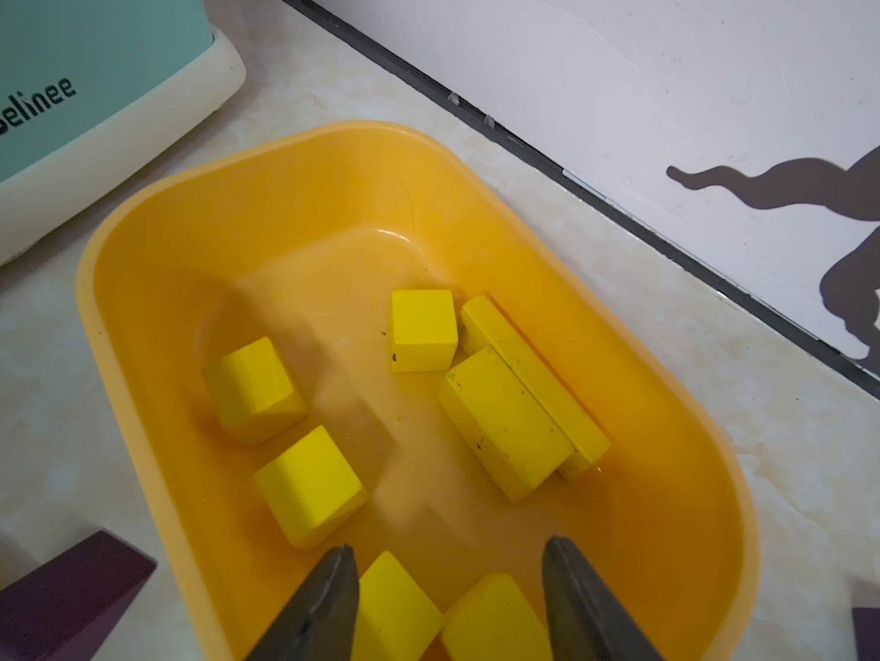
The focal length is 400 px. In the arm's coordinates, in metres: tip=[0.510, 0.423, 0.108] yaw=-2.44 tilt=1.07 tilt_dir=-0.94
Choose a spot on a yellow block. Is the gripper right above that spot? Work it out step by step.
Yellow block: at (485, 328)
Spot straight below the gripper: (425, 592)
Offset right in the image ≈ 0.022 m
Offset up in the image ≈ 0.100 m
Image right, in the arm's axes = (cos(yaw), sin(yaw)) = (cos(-2.44), sin(-2.44)) = (-0.764, -0.645)
Image up, in the arm's axes = (-sin(yaw), cos(yaw)) = (0.645, -0.764)
Move = offset right × image right + offset up × image up = 0.022 × (-0.764, -0.645) + 0.100 × (0.645, -0.764) = (0.048, -0.091) m
New position = tip + move = (0.510, 0.423) + (0.048, -0.091) = (0.558, 0.332) m
Length of the move = √(0.048² + (-0.091)²) = 0.103 m
Lined up (within 0.02 m)? 0.103 ≥ 0.02, so no
